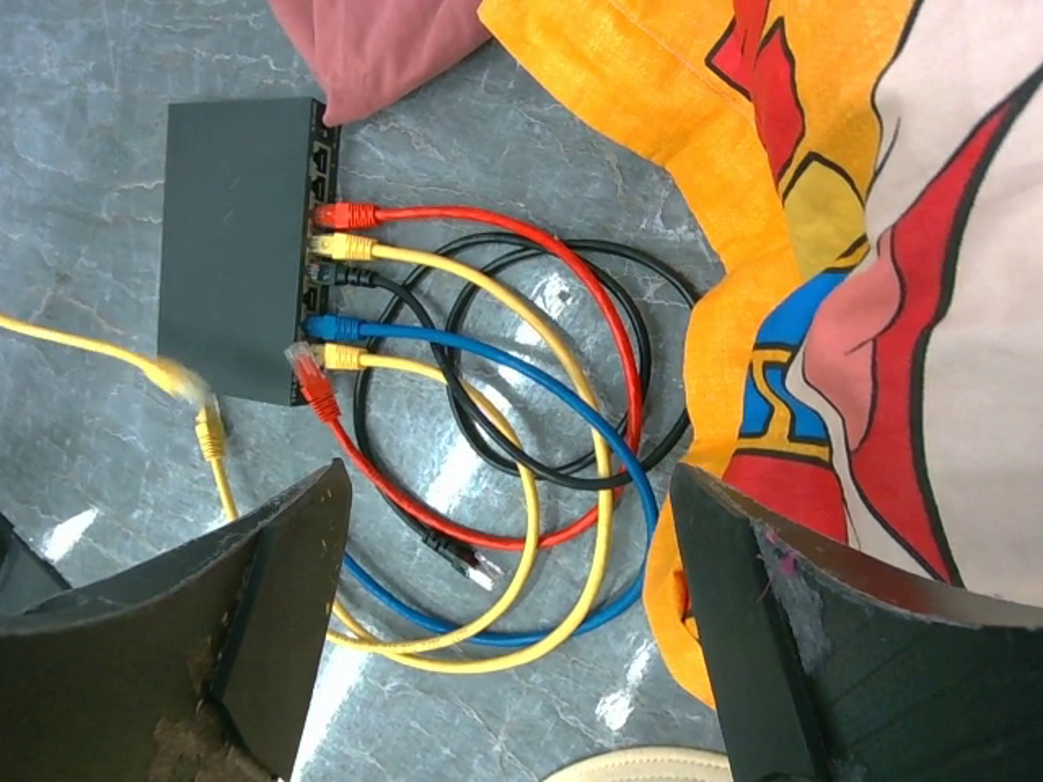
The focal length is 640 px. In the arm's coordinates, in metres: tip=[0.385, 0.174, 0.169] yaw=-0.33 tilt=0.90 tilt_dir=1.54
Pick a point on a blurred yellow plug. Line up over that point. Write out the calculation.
Blurred yellow plug: pixel (180, 383)
Going straight down, the gripper lands at: (619, 436)
Gap right in the picture: about -0.254 m
Gap up in the picture: about 0.023 m
Picture right, in the arm's axes = (cos(yaw), sin(yaw)) = (cos(-0.33), sin(-0.33)) = (0.946, -0.324)
Picture up, in the arm's axes = (-sin(yaw), cos(yaw)) = (0.324, 0.946)
Move = gap right * picture right + gap up * picture up = -0.254 * (0.946, -0.324) + 0.023 * (0.324, 0.946) = (-0.233, 0.104) m
New position = tip + move = (0.385, 0.174) + (-0.233, 0.104) = (0.152, 0.278) m
Distance to move = sqrt((-0.233)^2 + 0.104^2) = 0.255 m
Already lined up (within 0.02 m)? 0.255 >= 0.02, so no
